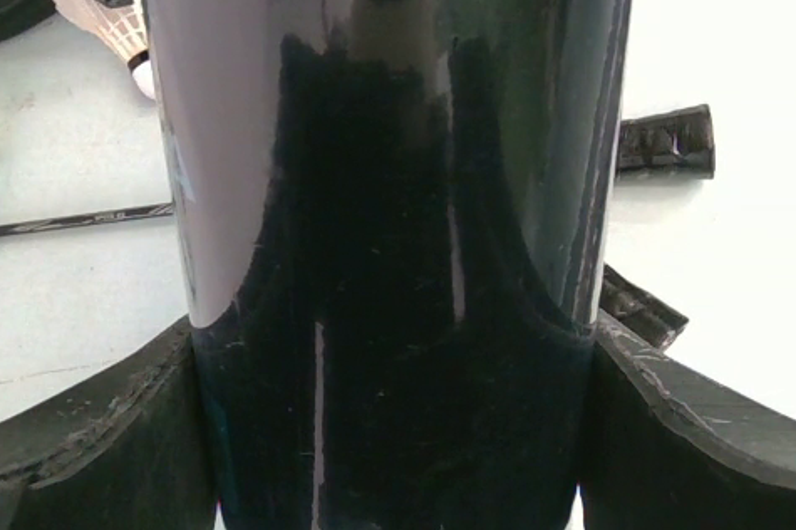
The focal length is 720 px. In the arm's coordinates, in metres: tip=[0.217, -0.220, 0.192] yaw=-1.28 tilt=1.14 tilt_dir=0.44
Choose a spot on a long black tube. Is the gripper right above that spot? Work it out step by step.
Long black tube: at (399, 124)
Where the gripper would land: (401, 313)
Error right in the picture ≈ 0.024 m
Error up in the picture ≈ 0.012 m
Picture right, in the arm's axes = (cos(yaw), sin(yaw)) = (cos(-1.28), sin(-1.28)) = (0.287, -0.958)
Picture up, in the arm's axes = (-sin(yaw), cos(yaw)) = (0.958, 0.287)
Move = error right × picture right + error up × picture up = 0.024 × (0.287, -0.958) + 0.012 × (0.958, 0.287) = (0.018, -0.020) m
Goal = tip + move = (0.217, -0.220) + (0.018, -0.020) = (0.235, -0.240) m
Length of the move = √(0.018² + (-0.020)²) = 0.027 m
Lined up (within 0.02 m)? 0.027 ≥ 0.02, so no
